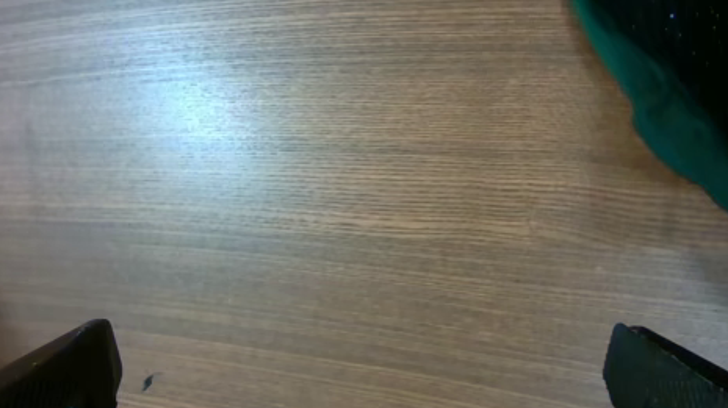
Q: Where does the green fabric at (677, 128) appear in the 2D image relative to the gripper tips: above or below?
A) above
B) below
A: A) above
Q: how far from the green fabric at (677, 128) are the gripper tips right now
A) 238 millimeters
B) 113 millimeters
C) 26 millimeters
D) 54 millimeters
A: A) 238 millimeters
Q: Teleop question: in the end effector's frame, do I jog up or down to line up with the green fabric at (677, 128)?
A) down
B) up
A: A) down
